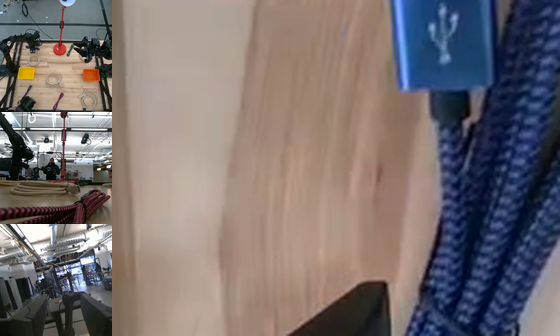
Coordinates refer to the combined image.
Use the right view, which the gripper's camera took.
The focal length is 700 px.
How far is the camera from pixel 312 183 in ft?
0.390

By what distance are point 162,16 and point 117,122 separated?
2.1 cm

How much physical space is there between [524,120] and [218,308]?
0.069 m

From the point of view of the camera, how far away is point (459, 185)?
0.104 metres

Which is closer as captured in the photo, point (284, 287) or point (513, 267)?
point (513, 267)

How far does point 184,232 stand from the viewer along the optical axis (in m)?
0.130

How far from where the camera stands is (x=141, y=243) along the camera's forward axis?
0.437 feet

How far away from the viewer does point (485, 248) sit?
10.5cm

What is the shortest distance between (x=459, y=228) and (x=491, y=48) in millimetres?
29

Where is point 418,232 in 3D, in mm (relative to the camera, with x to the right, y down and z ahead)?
(14, 11, 117)

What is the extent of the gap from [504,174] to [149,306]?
0.074 meters

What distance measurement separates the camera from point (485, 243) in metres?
0.105

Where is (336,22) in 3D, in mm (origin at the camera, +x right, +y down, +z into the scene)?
(0, -22, 107)

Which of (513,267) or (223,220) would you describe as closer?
(513,267)

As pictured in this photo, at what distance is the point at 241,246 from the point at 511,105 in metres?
0.056

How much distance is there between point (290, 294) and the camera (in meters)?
0.128

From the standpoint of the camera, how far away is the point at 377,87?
10.9 cm

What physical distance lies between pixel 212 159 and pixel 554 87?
0.191 ft

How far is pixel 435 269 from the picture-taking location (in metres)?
0.110

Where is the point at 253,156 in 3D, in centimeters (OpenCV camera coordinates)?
(-1.3, -0.2, 12.0)
